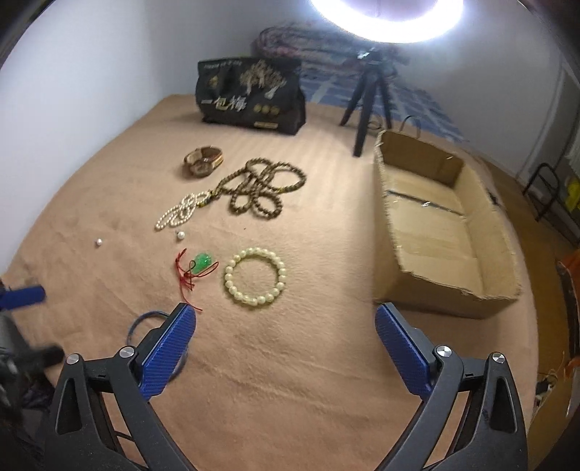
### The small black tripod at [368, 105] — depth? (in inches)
12.1

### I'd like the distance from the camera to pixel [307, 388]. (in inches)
5.9

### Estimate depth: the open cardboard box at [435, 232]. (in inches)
9.5

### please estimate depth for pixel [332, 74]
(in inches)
33.7

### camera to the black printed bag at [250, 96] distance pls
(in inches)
14.0

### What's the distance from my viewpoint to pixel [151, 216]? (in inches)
10.1

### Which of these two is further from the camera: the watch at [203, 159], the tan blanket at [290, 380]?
watch

